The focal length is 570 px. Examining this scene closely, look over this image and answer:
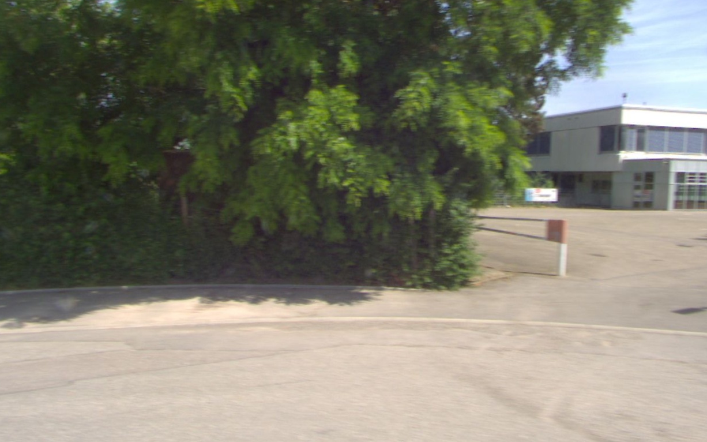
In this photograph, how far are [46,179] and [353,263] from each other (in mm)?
5251

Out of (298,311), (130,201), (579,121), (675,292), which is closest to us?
(298,311)

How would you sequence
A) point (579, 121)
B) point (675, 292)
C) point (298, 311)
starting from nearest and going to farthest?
point (298, 311)
point (675, 292)
point (579, 121)

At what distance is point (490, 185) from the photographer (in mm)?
12042

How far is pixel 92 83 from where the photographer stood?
29.7 feet

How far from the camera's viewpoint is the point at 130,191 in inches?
388

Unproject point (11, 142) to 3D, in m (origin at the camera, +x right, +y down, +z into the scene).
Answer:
(-5.99, -1.33, 9.87)

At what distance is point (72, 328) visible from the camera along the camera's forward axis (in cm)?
716

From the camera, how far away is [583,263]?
12.4 meters

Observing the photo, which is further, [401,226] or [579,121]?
[579,121]

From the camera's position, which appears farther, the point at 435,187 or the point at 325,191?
the point at 325,191

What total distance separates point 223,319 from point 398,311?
2463 mm

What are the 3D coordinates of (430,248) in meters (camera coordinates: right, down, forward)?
(1.38, 0.49, 10.15)

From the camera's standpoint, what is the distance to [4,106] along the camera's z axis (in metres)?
8.73

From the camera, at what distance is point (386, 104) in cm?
901

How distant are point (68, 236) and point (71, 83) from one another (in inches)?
95.0

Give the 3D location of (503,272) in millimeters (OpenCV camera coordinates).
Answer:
(2858, 933, 10789)

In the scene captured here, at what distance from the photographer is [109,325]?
7.27 metres

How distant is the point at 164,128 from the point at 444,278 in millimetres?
5294

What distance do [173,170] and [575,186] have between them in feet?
165

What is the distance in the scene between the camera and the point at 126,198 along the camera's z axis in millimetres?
9821

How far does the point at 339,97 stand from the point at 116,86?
590 centimetres

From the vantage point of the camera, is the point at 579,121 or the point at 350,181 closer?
the point at 350,181
